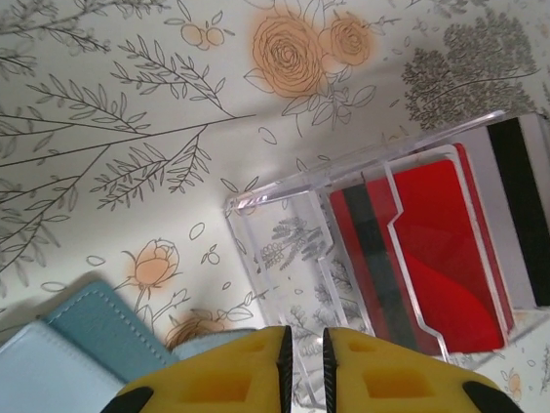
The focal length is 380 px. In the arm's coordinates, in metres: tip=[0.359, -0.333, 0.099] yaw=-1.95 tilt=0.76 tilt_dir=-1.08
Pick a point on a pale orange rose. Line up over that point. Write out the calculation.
Pale orange rose: pixel (288, 52)
Going straight down, the gripper lands at: (209, 302)
Gap right in the picture ~ 0.037 m
Gap up in the picture ~ 0.119 m
Picture right, in the arm's axes = (cos(yaw), sin(yaw)) = (cos(-1.95), sin(-1.95)) = (-0.370, -0.929)
Picture up, in the arm's axes = (-sin(yaw), cos(yaw)) = (0.929, -0.370)
Move = gap right * picture right + gap up * picture up = 0.037 * (-0.370, -0.929) + 0.119 * (0.929, -0.370) = (0.097, -0.078) m
New position = tip + move = (0.359, -0.333) + (0.097, -0.078) = (0.456, -0.411) m
Length of the move = sqrt(0.097**2 + (-0.078)**2) = 0.124 m
Lined up before the move (within 0.02 m)? 0.124 >= 0.02, so no
